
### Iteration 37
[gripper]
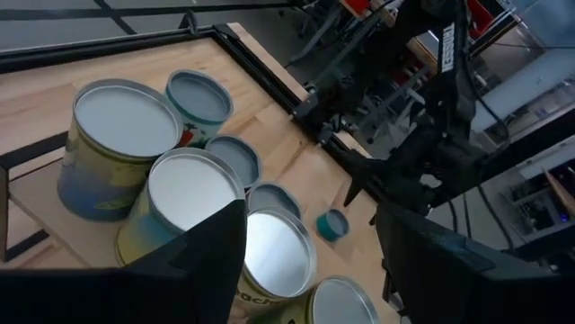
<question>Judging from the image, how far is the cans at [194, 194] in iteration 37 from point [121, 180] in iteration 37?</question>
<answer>6.1 centimetres or so.</answer>

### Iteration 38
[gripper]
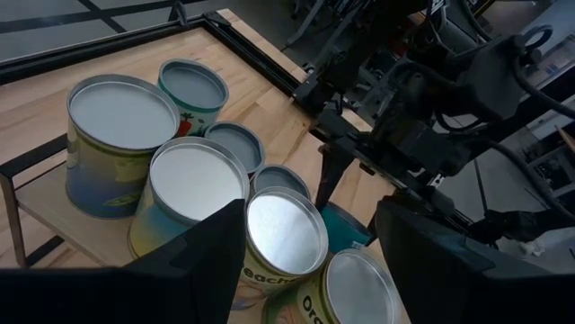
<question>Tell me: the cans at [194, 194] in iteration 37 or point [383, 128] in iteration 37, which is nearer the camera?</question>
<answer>Should be the cans at [194, 194] in iteration 37.</answer>
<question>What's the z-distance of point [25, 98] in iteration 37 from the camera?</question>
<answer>40.7 centimetres from the camera.</answer>
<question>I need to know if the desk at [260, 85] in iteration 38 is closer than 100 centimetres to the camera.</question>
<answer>yes</answer>
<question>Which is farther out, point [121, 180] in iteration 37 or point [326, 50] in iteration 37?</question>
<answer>Point [326, 50] in iteration 37, I'd say.</answer>
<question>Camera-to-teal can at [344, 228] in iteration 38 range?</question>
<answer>Looks like 31.8 centimetres.</answer>
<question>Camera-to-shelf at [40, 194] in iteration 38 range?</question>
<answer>It's 23.0 centimetres away.</answer>
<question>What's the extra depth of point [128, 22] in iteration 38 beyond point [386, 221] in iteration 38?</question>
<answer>Around 196.0 centimetres deeper.</answer>
